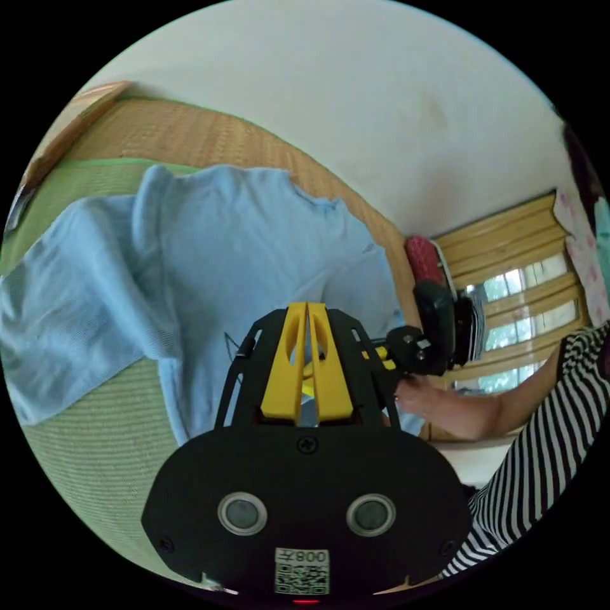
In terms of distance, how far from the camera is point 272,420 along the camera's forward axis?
0.06 meters

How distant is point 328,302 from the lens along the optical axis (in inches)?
14.43

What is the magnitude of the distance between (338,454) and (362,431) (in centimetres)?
1.1

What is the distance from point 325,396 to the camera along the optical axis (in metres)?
0.07

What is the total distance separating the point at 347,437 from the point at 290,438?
0.061 feet

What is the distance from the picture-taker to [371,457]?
0.04m

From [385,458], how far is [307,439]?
1.03 inches

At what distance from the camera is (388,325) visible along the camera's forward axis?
1.697ft

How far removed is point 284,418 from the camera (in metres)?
0.06

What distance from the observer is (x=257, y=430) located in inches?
1.98

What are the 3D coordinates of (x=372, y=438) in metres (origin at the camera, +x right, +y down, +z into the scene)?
(0.021, 0.042, 0.048)

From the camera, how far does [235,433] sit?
0.05 m

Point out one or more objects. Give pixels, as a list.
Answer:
- green mat (89, 406)
- neckline (305, 194)
- wall (355, 101)

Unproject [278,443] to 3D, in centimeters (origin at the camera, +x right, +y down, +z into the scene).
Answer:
(-0.9, 4.2, 4.7)
